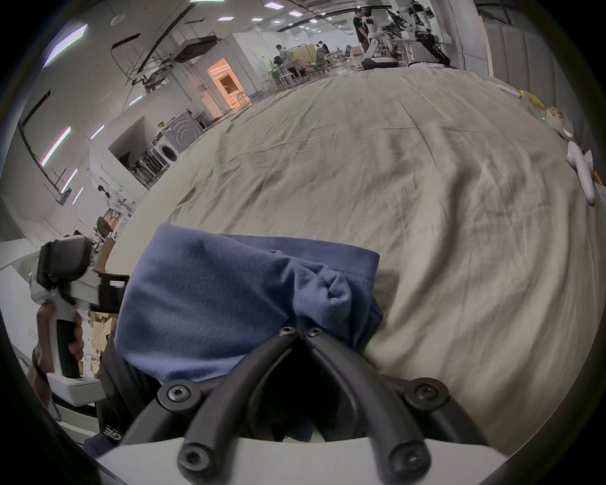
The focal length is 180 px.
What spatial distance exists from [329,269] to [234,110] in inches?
281.01

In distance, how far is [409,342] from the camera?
0.082 meters

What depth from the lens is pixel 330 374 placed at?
0.062 meters

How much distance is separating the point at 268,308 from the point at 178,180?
0.565 meters

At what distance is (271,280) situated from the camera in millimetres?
114

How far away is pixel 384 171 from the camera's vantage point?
15.3 centimetres

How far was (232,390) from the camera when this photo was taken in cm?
4.6

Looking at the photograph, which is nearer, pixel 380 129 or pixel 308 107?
pixel 380 129

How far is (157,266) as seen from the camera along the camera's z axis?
0.122 m

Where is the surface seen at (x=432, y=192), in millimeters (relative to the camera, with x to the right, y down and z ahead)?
(108, -42, 121)

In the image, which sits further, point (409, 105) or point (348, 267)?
point (409, 105)

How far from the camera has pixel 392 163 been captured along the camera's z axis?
0.508 ft

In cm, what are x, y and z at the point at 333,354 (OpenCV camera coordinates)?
(1.4, 5.0, 6.9)

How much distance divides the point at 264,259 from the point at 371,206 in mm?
94

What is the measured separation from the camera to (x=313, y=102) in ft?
1.198

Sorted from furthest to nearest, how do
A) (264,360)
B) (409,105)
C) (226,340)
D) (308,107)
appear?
(308,107) > (409,105) > (226,340) > (264,360)

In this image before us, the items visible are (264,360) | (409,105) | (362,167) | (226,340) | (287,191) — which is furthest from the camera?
(409,105)

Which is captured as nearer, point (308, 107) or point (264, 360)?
point (264, 360)

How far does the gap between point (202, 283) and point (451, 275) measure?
17.4 centimetres

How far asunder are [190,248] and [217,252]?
1.12 inches

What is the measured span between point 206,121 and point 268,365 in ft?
26.967

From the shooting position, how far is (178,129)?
179.7cm

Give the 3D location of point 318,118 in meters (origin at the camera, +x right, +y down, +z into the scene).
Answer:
(0.029, -0.231, 0.282)
